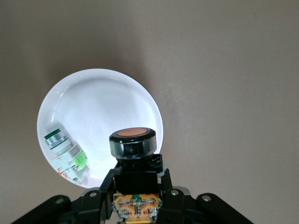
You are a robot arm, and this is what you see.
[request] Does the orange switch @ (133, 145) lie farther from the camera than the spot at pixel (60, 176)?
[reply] no
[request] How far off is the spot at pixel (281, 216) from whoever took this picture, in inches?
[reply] about 12.4 in
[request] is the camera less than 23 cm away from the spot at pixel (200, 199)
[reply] yes
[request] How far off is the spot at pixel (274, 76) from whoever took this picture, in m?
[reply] about 0.272 m
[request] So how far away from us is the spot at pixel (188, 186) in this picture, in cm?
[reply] about 30.2 cm
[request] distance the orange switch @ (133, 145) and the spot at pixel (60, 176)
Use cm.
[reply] about 23.3 cm
